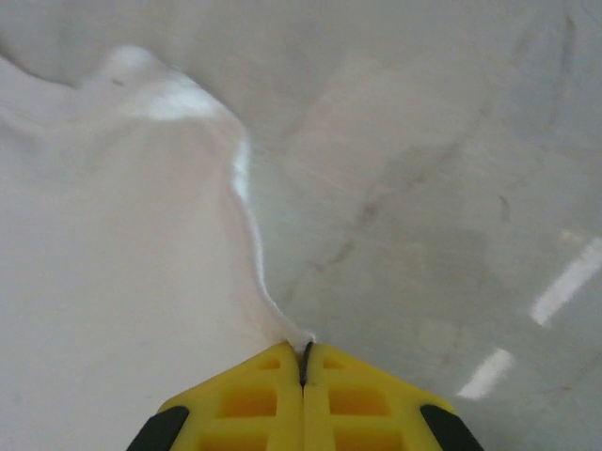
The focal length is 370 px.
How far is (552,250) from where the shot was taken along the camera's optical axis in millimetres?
128

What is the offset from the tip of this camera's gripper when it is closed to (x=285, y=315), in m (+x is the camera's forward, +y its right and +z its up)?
(0.070, -0.006, -0.004)

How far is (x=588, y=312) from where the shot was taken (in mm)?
127

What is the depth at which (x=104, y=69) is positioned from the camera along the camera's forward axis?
0.172 m

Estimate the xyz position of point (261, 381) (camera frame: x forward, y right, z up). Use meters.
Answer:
(0.073, -0.007, -0.031)

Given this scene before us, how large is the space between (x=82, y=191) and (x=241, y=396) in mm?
162

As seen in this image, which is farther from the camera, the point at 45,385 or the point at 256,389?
the point at 45,385

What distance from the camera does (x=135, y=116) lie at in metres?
0.168

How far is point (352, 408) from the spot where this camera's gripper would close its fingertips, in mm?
22

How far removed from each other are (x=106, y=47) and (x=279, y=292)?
0.142m

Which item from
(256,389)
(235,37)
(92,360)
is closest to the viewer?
(256,389)

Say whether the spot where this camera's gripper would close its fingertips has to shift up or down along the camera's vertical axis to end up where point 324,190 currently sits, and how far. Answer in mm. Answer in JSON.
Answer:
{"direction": "up", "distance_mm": 50}

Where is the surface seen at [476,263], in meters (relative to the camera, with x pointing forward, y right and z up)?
(0.136, 0.067, -0.014)

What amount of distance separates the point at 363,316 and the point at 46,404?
0.201 metres

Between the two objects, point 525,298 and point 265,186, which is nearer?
point 525,298

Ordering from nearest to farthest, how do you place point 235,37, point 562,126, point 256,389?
point 256,389, point 562,126, point 235,37

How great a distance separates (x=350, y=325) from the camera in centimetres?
15.4

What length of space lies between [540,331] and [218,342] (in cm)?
13.3

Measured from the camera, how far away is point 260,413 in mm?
74

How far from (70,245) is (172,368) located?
0.086 metres

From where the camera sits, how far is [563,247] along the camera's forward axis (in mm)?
127

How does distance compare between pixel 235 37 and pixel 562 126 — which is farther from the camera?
pixel 235 37

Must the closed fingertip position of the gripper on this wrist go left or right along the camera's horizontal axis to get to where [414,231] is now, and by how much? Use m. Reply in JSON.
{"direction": "right", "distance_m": 0.044}

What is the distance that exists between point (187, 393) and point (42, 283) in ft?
0.607

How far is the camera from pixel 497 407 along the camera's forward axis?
14.0 centimetres

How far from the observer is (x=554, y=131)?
4.88 inches

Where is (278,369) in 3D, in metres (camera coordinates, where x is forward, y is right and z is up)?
(0.078, -0.004, -0.030)
